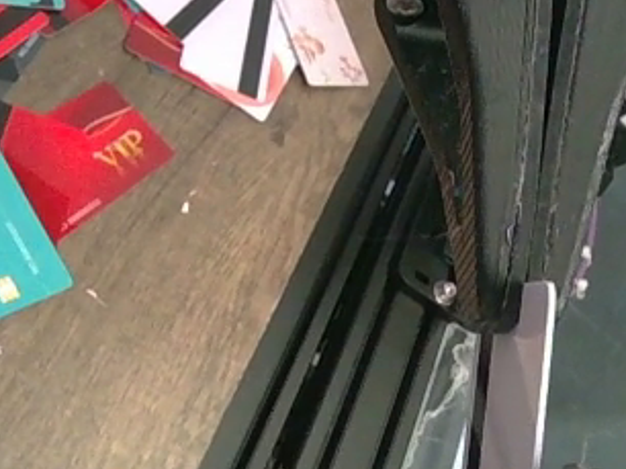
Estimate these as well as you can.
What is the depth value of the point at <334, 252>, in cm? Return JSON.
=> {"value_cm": 47.9}
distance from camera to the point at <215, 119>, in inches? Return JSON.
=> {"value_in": 18.7}
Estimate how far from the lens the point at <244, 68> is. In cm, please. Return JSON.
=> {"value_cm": 49.4}
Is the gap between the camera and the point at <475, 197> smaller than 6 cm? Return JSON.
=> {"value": false}
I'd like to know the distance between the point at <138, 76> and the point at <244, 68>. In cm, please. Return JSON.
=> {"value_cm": 6.6}
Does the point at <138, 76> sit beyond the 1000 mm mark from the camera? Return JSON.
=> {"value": false}
